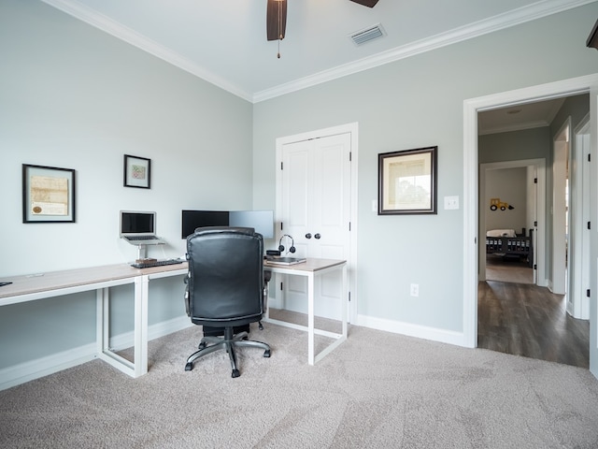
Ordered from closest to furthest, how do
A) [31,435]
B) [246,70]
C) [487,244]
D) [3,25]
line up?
[31,435], [3,25], [246,70], [487,244]

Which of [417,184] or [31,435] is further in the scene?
[417,184]

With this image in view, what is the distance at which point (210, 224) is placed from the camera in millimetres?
3182

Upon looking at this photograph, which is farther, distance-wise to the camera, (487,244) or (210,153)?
(487,244)

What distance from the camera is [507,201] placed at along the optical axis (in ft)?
29.8

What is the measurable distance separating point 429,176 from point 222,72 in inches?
99.5

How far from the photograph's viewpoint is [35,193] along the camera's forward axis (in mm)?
2146

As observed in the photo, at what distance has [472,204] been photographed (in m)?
2.61

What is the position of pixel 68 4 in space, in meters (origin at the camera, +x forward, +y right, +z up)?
(2.27, -1.76, 1.68)

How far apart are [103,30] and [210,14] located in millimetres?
928

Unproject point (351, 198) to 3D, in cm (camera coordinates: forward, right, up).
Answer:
(326, 58, 28)

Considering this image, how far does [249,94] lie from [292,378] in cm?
338

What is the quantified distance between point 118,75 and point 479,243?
5868 millimetres

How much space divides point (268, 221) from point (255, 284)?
1049mm

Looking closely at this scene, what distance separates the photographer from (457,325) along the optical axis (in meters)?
2.68

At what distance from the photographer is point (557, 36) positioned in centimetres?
231

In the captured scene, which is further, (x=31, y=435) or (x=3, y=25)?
(x=3, y=25)

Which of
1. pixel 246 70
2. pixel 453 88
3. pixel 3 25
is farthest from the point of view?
pixel 246 70

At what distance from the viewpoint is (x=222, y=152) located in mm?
3613

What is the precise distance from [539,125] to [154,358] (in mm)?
6419

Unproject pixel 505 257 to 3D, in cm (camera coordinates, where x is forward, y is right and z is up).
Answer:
(803, 557, -90)

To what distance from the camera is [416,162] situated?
9.45 feet

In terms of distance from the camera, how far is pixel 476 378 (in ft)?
6.84
